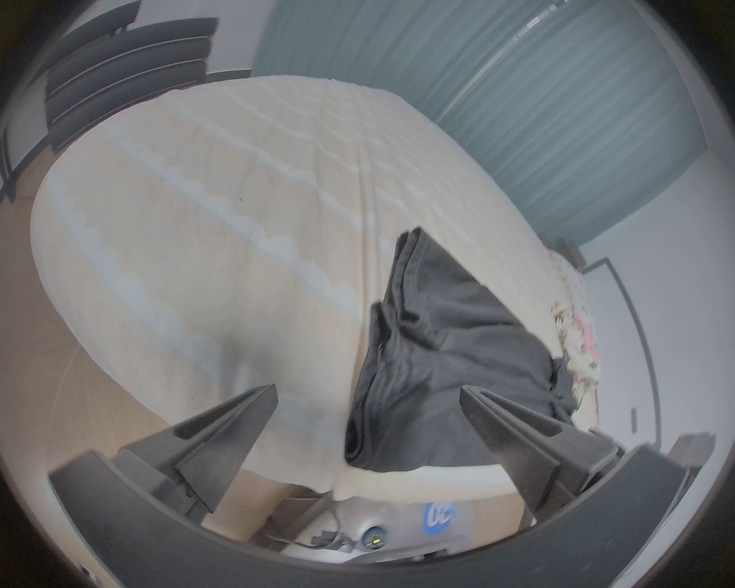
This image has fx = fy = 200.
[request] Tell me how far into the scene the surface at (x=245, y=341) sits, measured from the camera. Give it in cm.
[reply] 9.3 cm.
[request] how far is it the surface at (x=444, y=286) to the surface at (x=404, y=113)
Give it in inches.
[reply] 31.1 in.
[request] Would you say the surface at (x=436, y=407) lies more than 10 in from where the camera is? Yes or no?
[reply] No.
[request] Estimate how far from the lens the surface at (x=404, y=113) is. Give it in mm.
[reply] 583 mm.
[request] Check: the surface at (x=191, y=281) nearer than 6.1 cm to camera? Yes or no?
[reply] No.
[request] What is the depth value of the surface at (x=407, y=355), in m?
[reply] 0.121 m.
